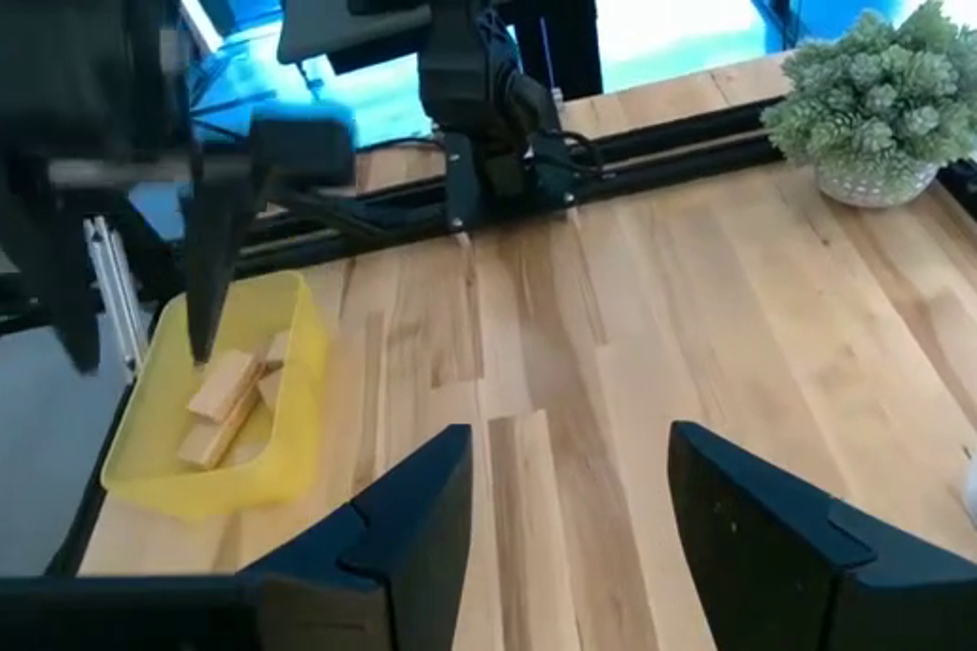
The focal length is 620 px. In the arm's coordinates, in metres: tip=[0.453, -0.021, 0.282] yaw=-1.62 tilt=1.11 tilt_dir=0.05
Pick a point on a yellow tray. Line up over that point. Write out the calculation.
Yellow tray: at (148, 475)
Where the gripper would land: below the picture
Offset right in the picture ≈ -0.329 m
Offset up in the picture ≈ 0.163 m
Picture right, in the arm's axes = (cos(yaw), sin(yaw)) = (cos(-1.62), sin(-1.62)) = (-0.049, -0.999)
Picture up, in the arm's axes = (-sin(yaw), cos(yaw)) = (0.999, -0.049)
Move = offset right × picture right + offset up × picture up = -0.329 × (-0.049, -0.999) + 0.163 × (0.999, -0.049) = (0.179, 0.321) m
Target = tip + move = (0.453, -0.021) + (0.179, 0.321) = (0.632, 0.300) m
Length of the move = √(0.179² + 0.321²) = 0.368 m
Already lined up (within 0.02 m)? 0.368 ≥ 0.02, so no
